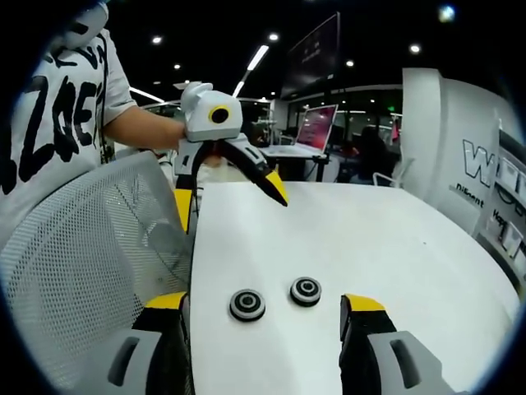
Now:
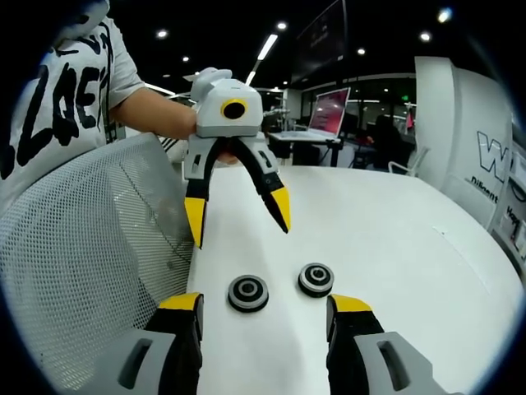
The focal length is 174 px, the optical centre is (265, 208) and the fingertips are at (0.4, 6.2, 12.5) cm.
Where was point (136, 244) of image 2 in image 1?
[133, 262]
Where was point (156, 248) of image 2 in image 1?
[152, 264]
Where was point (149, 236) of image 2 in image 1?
[145, 253]
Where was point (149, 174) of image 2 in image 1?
[145, 194]
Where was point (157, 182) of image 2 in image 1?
[151, 202]
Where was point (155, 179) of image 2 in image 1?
[150, 200]
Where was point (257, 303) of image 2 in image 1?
[256, 313]
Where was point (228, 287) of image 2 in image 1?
[230, 300]
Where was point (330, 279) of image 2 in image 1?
[318, 290]
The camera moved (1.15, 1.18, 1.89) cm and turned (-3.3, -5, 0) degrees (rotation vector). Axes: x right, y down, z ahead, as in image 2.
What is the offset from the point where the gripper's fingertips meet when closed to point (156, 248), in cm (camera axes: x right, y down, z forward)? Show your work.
In image 1: (152, 264)
Lens distortion: too large to triangulate
Estimated depth ≈ 19.4 cm
Right of the camera ≈ -14.5 cm
Down from the camera ≈ 5.2 cm
From the fingertips = (right, down, depth) - fingertips = (-14.5, 5.2, 19.4) - (0.4, 6.2, 12.5) = (-14.9, -1.0, 6.9) cm
Is that point where the fingertips would close? no
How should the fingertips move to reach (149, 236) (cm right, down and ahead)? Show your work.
In image 1: (145, 253)
Lens distortion: too large to triangulate
Estimated depth ≈ 19.1 cm
Right of the camera ≈ -15.3 cm
Down from the camera ≈ 3.7 cm
From the fingertips = (right, down, depth) - fingertips = (-15.3, 3.7, 19.1) - (0.4, 6.2, 12.5) = (-15.7, -2.5, 6.6) cm
Is that point where the fingertips would close? no
